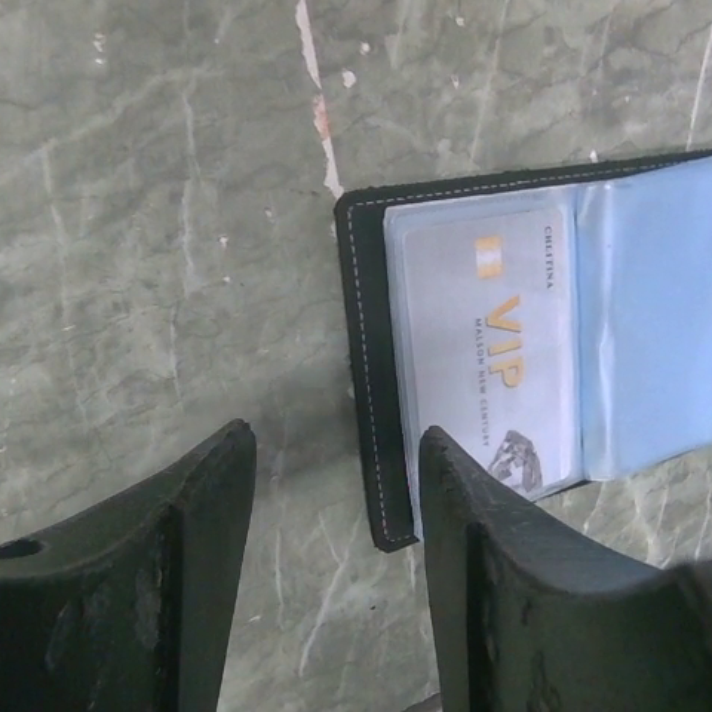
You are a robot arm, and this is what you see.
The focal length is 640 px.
Does the pale grey credit card lie on the left-hand or right-hand side of the gripper? Answer: right
does the card holder at (x=653, y=347) fall within 2 inches of gripper tips Answer: nope
